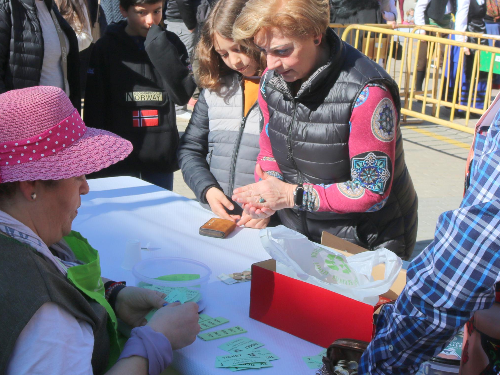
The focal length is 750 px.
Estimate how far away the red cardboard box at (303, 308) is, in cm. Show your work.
Opposite edges: (250, 283), (371, 338)
Actual span ≈ 36.0 cm
Span in the image = √((371 − 250)² + (338 − 283)²) = 133 px
Distance = focal length × actual span / span in the image = 750 × 36.0 / 133 = 203.0 cm
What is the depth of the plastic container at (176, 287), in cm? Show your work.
Opposite edges: (133, 267), (201, 286)
Actual span ≈ 23.4 cm
Span in the image = √((201 − 133)² + (286 − 267)²) = 71 px
Distance = focal length × actual span / span in the image = 750 × 23.4 / 71 = 247.2 cm
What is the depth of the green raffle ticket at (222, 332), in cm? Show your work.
Opposite edges: (198, 338), (244, 329)
Actual span ≈ 13.1 cm
Span in the image = √((244 − 198)² + (338 − 329)²) = 47 px
Distance = focal length × actual span / span in the image = 750 × 13.1 / 47 = 209.0 cm
